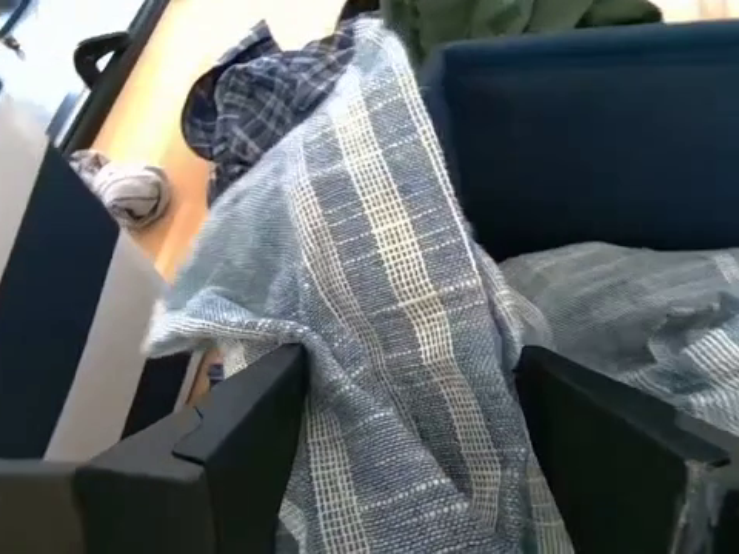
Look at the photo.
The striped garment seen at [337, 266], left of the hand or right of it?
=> left
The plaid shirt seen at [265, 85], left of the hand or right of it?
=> left
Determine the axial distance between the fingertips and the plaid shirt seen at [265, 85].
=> 15.0 in
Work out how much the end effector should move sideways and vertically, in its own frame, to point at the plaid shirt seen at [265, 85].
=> 3.5 in left, 2.7 in up
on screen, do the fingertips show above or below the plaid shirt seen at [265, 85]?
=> below
